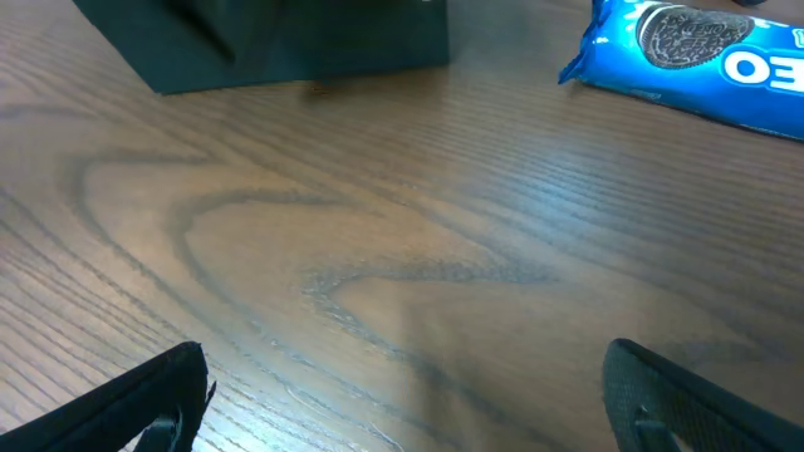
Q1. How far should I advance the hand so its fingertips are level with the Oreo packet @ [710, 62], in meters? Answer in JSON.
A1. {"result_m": 0.128}

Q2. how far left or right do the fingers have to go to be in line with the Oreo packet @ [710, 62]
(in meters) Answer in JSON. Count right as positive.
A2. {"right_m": 0.142}

